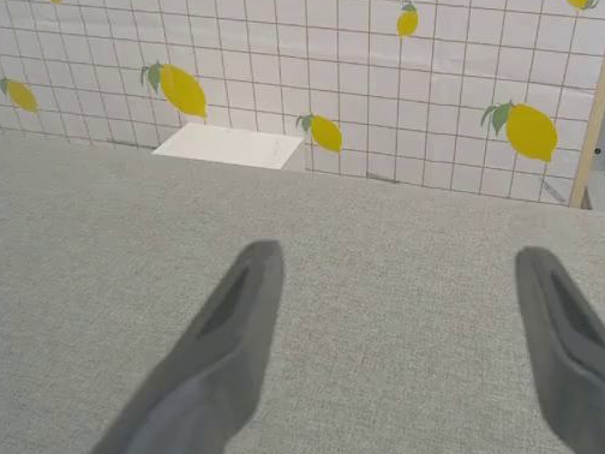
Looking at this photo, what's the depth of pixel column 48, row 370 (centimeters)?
That's 30.3 centimeters.
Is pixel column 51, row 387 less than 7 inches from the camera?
no
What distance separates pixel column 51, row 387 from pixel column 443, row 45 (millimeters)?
Somewhere around 734 millimeters.
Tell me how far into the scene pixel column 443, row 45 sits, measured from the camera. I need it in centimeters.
About 85.5 centimeters from the camera.
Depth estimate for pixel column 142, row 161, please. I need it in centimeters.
The camera is 50.5 centimeters from pixel column 142, row 161.
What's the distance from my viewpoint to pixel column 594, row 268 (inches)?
Close to 13.9 inches.
